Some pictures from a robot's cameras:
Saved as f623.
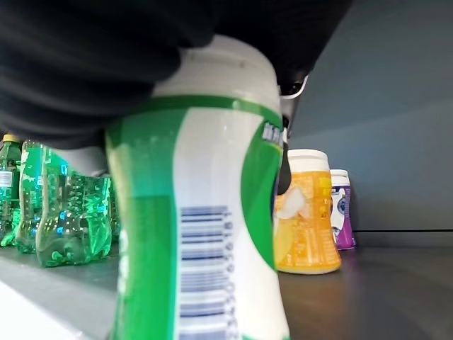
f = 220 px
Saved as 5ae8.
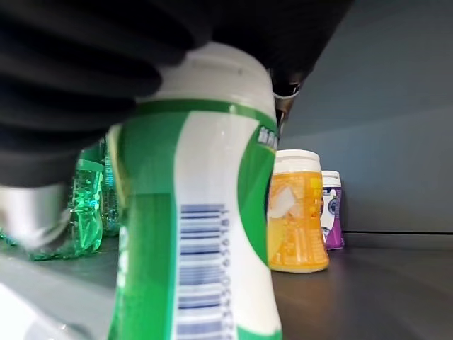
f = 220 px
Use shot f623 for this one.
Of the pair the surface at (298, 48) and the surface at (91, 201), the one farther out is the surface at (91, 201).
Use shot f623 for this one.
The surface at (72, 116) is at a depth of 5.6 cm.
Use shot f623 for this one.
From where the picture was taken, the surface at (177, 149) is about 5.3 cm away.
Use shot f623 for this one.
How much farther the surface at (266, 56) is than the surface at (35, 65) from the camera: 2.0 cm.
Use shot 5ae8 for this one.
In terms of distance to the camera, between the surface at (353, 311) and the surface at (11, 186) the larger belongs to the surface at (353, 311).
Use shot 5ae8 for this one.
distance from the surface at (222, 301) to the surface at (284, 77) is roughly 7.0 cm
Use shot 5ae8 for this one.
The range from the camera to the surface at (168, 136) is 5.3 cm.
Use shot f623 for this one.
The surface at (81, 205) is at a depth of 22.0 cm.
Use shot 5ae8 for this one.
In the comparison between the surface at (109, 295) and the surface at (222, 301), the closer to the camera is the surface at (222, 301).
